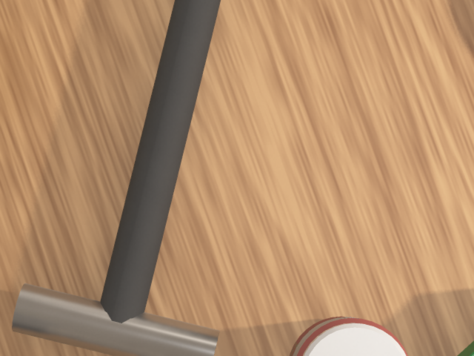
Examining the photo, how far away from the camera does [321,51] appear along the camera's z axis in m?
0.86

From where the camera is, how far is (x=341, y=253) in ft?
2.79

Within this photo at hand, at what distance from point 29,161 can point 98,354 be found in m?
0.11

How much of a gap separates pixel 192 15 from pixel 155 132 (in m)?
0.07

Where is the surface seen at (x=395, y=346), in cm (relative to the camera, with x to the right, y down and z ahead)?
(7.7, 8.2, 74.6)

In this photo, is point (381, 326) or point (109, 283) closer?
point (381, 326)

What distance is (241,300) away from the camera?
0.85m

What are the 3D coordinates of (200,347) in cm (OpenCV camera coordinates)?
(-2.0, 9.1, 82.1)

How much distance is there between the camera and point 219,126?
85.7 centimetres

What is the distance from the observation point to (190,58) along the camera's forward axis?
836 millimetres

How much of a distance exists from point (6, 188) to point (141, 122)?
84mm

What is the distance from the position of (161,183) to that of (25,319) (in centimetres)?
10.3

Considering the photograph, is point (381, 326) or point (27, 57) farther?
point (27, 57)

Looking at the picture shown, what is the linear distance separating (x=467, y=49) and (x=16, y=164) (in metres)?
0.26

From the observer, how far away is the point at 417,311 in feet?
2.79

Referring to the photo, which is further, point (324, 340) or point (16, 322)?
point (16, 322)

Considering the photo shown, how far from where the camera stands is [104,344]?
82.4 cm

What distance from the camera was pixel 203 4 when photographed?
83.8cm

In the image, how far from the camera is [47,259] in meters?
0.85

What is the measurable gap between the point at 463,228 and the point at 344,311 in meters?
0.08

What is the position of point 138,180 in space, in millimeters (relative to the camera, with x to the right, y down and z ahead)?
(-53, 1, 831)
